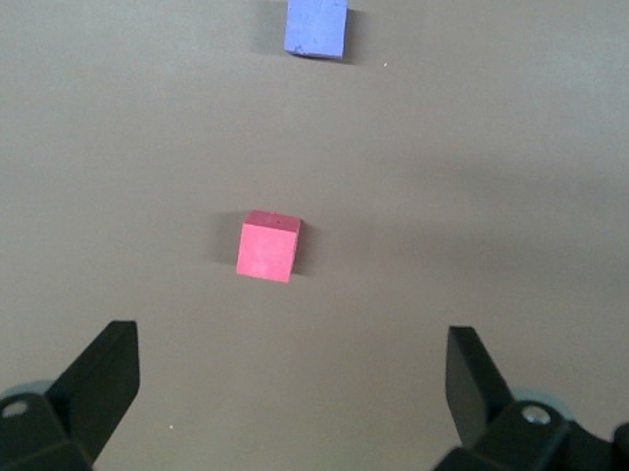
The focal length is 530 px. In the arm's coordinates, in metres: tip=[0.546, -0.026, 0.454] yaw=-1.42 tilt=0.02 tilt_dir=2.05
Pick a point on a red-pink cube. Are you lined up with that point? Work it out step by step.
Red-pink cube: at (269, 233)
Going straight down, the gripper lands at: (326, 172)
Offset right in the picture ≈ -0.061 m
Offset up in the picture ≈ -0.058 m
Picture right, in the arm's axes = (cos(yaw), sin(yaw)) = (cos(-1.42), sin(-1.42)) = (0.150, -0.989)
Picture up, in the arm's axes = (-sin(yaw), cos(yaw)) = (0.989, 0.150)
Move = offset right × picture right + offset up × picture up = -0.061 × (0.150, -0.989) + (-0.058) × (0.989, 0.150) = (-0.067, 0.052) m
New position = tip + move = (0.546, -0.026) + (-0.067, 0.052) = (0.479, 0.026) m
Length of the move = √((-0.067)² + 0.052²) = 0.085 m
Lined up (within 0.02 m)? 0.085 ≥ 0.02, so no
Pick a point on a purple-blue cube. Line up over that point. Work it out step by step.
Purple-blue cube: at (317, 16)
Going straight down, the gripper lands at: (326, 172)
Offset right in the picture ≈ -0.006 m
Offset up in the picture ≈ 0.171 m
Picture right, in the arm's axes = (cos(yaw), sin(yaw)) = (cos(-1.42), sin(-1.42)) = (0.150, -0.989)
Picture up, in the arm's axes = (-sin(yaw), cos(yaw)) = (0.989, 0.150)
Move = offset right × picture right + offset up × picture up = -0.006 × (0.150, -0.989) + 0.171 × (0.989, 0.150) = (0.168, 0.032) m
New position = tip + move = (0.546, -0.026) + (0.168, 0.032) = (0.714, 0.006) m
Length of the move = √(0.168² + 0.032²) = 0.171 m
Lined up to begin with (within 0.02 m)? 0.171 ≥ 0.02, so no
